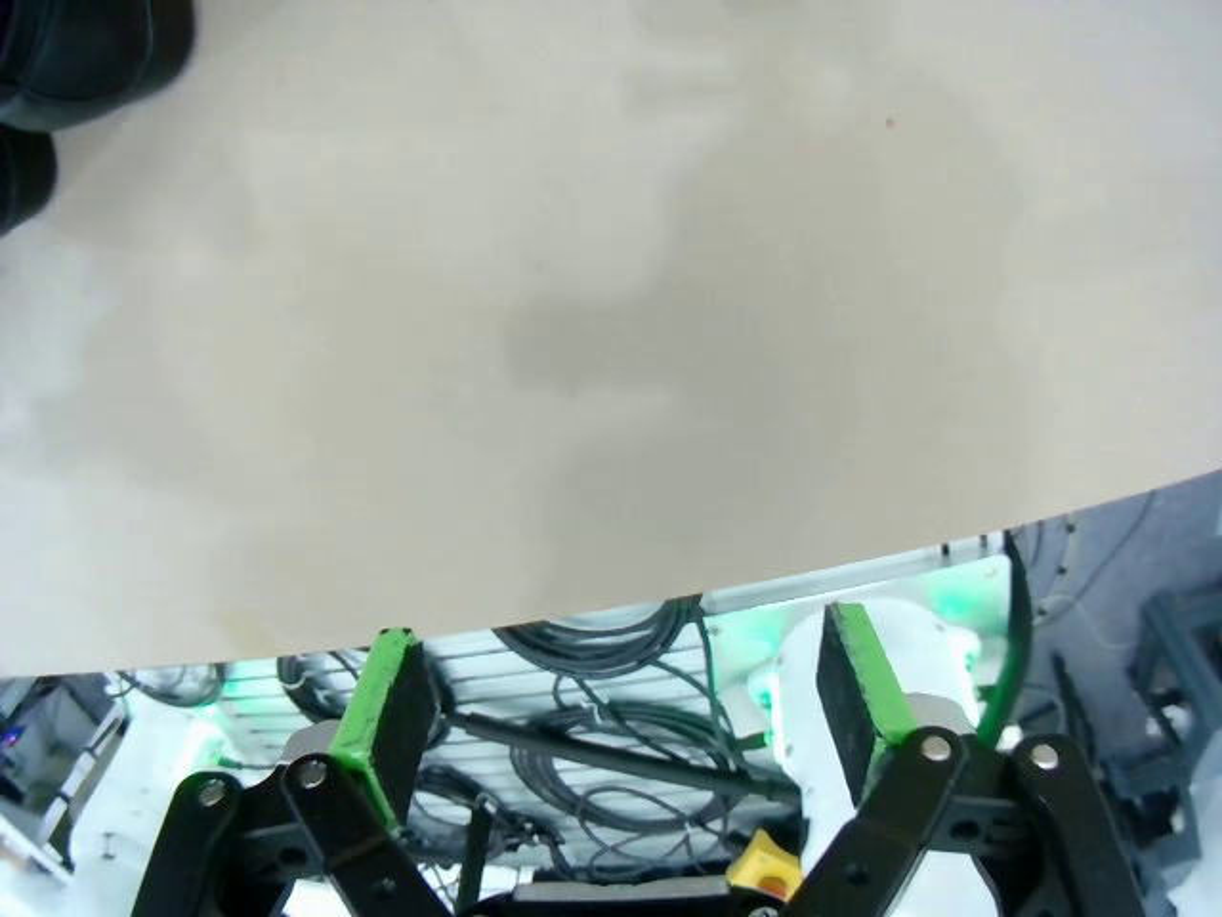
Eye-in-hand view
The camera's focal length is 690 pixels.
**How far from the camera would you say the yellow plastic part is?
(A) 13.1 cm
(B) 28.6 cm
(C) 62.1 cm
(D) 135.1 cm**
C

